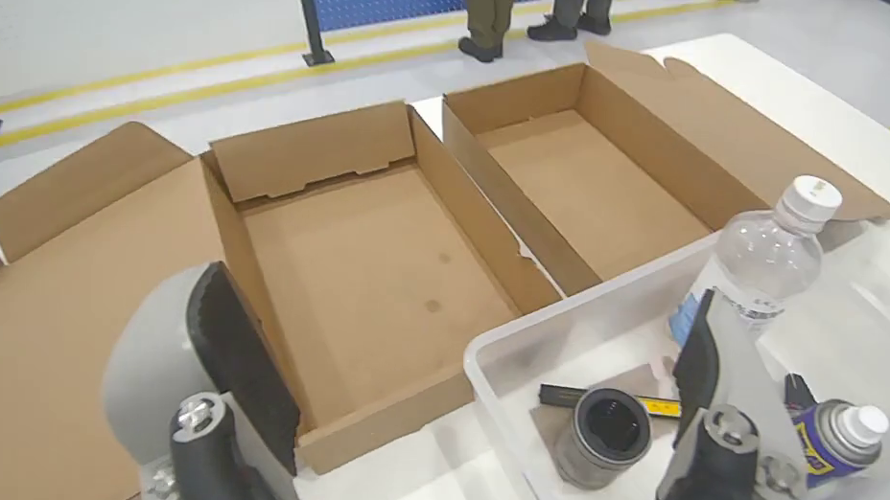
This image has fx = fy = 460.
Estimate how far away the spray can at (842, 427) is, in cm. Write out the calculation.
Actual size ≈ 4.3 cm
Edge pixels: (836, 399), (853, 472)
Size in the image = sqrt((853 - 836)^2 + (472 - 399)^2) = 75 px
Depth = focal length * actual size / size in the image = 460 * 4.3 / 75 = 26.4 cm
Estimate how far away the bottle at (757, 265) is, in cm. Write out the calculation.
Actual size ≈ 6.0 cm
Edge pixels: (723, 230), (787, 297)
Size in the image = sqrt((787 - 723)^2 + (297 - 230)^2) = 93 px
Depth = focal length * actual size / size in the image = 460 * 6.0 / 93 = 29.7 cm
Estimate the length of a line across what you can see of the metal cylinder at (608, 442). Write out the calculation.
Actual size ≈ 4.6 cm
Edge pixels: (570, 421), (638, 460)
Size in the image = sqrt((638 - 570)^2 + (460 - 421)^2) = 78 px
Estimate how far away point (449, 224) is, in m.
0.485
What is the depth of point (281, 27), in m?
2.176
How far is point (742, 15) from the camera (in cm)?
293.0
